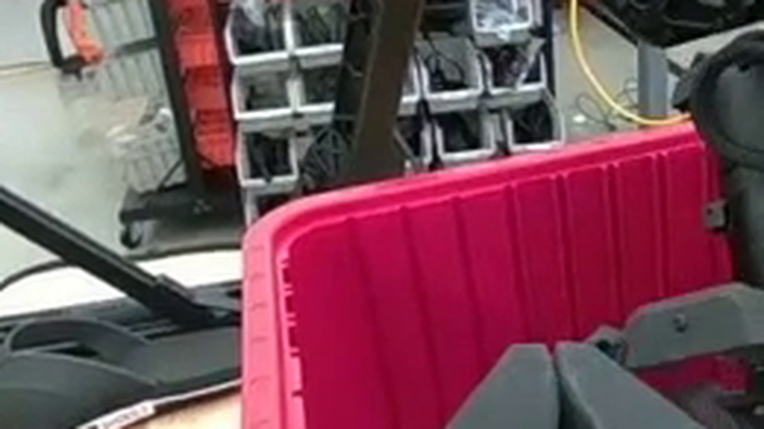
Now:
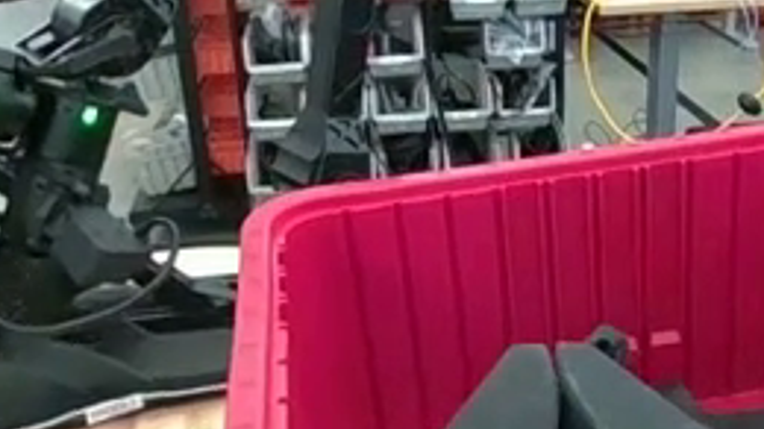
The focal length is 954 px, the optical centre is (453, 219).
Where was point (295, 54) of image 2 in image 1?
[278, 42]
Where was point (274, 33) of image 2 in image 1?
[256, 22]
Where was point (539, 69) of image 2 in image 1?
[527, 44]
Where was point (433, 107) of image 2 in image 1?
[422, 89]
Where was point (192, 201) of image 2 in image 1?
[184, 196]
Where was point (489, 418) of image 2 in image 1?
on the gripper
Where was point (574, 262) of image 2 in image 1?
[593, 256]
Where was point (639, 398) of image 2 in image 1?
on the gripper
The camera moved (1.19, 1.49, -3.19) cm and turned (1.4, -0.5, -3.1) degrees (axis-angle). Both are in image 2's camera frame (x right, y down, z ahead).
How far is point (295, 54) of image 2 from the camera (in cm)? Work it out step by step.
In image 1: (278, 42)
Lens distortion: small
Without the rotation = (278, 42) rotated by (-1.4, 0.5, 3.1) degrees = (296, 57)
Disparity in y = 57 - 54 = 3 px, too small to triangulate
Estimated depth: about 250.2 cm
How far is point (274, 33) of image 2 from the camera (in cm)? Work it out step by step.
In image 1: (256, 22)
Lens distortion: small
Without the rotation = (256, 22) rotated by (-1.4, 0.5, 3.1) degrees = (276, 36)
Disparity in y = 36 - 33 = 3 px, too small to triangulate
Estimated depth: about 248.2 cm
